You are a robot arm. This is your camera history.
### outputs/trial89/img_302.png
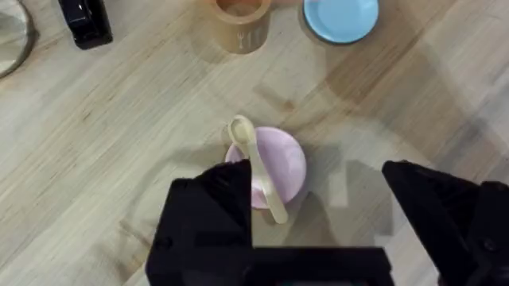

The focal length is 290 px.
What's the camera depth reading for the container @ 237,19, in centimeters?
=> 25.5
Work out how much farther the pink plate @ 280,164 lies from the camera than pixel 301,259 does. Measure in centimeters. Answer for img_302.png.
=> 18.5
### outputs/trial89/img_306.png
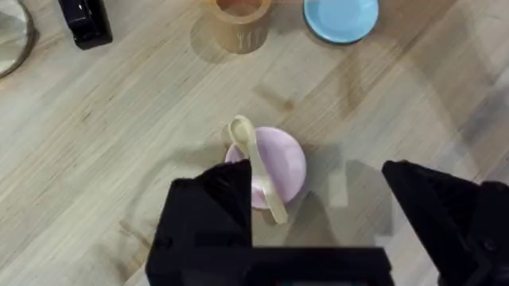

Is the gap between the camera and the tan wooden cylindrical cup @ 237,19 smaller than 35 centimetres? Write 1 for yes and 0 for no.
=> 1
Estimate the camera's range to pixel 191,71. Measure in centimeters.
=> 30.5
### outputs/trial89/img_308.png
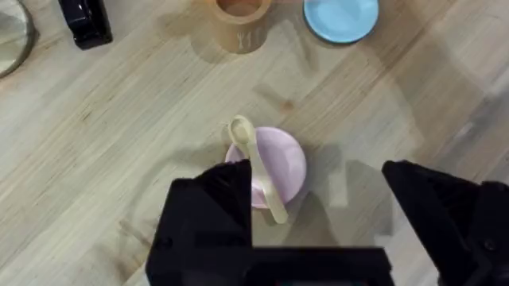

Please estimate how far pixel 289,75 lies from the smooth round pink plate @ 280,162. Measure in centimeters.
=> 9.5
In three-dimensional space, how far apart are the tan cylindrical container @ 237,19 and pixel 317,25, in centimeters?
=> 10.0
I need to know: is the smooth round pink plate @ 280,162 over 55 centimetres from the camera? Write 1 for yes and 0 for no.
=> 0
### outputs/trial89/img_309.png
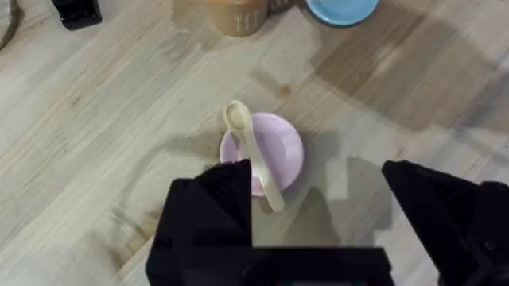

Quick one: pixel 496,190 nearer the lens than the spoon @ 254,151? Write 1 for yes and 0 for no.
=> 1
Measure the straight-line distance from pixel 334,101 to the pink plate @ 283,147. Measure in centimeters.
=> 7.2
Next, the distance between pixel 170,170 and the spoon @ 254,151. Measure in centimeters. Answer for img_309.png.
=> 8.4
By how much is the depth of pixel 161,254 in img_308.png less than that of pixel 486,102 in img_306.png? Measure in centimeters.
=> 19.8
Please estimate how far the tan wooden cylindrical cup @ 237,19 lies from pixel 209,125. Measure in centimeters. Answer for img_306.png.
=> 10.5
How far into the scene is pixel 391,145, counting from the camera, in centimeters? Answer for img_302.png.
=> 30.1
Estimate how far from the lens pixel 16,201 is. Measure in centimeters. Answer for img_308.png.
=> 27.9
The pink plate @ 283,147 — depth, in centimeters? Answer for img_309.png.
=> 28.3
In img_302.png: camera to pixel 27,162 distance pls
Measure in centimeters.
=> 28.5
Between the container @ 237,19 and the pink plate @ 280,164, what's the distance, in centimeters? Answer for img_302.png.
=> 14.0
